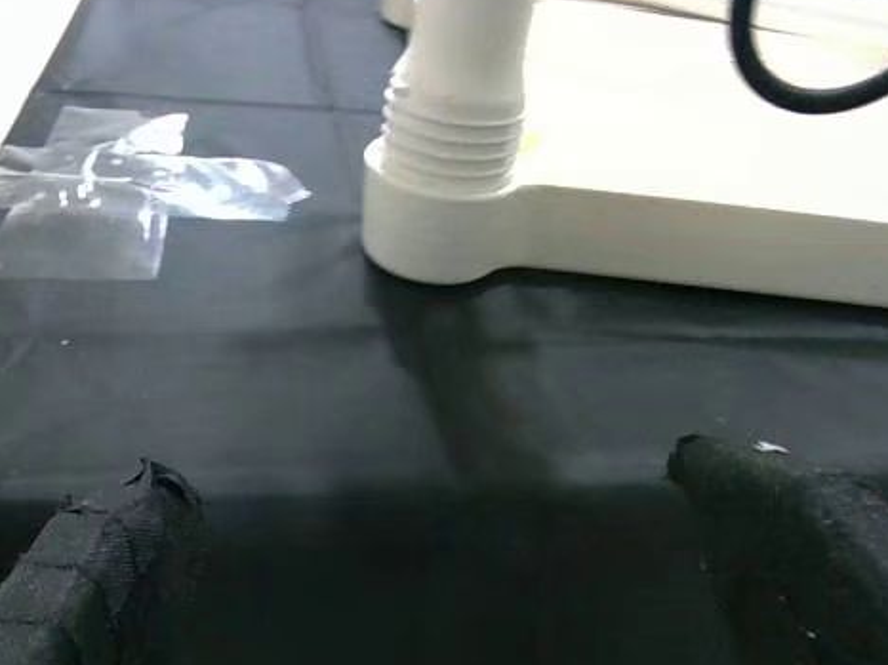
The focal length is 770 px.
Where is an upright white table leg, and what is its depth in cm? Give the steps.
Pixel: (464, 35)
Edge pixels: (403, 54), (522, 72)
Apparent span = sqrt((522 - 403)^2 + (72 - 54)^2) = 120 px
Physical span: about 4.1 cm
Depth = focal length * physical span / apparent span = 770 * 4.1 / 120 = 26.3 cm
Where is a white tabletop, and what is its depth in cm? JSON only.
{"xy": [698, 225], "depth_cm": 29.6}
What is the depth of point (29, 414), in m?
0.21
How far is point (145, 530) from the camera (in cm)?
8.5
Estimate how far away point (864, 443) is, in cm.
24.4
